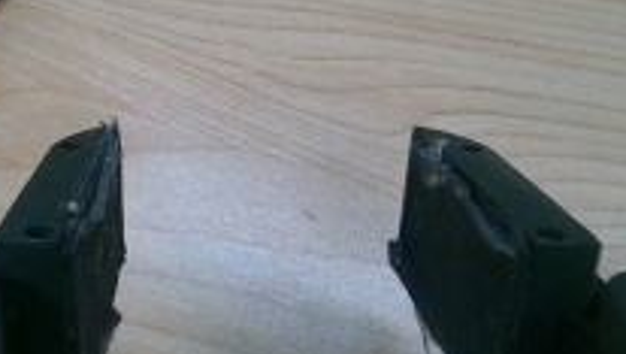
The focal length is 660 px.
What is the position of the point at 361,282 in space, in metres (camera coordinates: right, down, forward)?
(0.009, 0.021, 0.133)

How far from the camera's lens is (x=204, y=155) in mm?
148

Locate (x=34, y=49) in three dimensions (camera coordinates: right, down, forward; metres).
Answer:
(-0.074, -0.034, 0.165)

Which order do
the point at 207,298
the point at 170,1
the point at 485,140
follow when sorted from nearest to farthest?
the point at 207,298 < the point at 485,140 < the point at 170,1

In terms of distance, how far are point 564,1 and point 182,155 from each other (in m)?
0.103

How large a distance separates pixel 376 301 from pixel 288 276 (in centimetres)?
1.8

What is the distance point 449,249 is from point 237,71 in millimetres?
85

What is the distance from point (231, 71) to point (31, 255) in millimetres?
99

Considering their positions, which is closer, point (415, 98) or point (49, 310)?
point (49, 310)

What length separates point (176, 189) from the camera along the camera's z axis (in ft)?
0.470

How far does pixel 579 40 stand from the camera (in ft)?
0.548

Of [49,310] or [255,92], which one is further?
[255,92]

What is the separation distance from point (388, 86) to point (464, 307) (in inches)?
3.13

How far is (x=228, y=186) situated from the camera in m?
0.144

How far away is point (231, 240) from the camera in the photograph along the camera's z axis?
13.7 centimetres

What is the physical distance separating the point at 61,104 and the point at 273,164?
0.056 meters

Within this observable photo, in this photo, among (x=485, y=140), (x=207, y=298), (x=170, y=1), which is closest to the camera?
(x=207, y=298)

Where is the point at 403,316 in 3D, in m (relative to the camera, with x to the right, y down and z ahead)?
(0.017, 0.026, 0.130)

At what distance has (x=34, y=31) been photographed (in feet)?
0.552

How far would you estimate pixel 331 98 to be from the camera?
6.18 inches

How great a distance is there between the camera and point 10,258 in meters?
0.069

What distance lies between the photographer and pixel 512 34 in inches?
6.62

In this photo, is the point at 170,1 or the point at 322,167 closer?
the point at 322,167
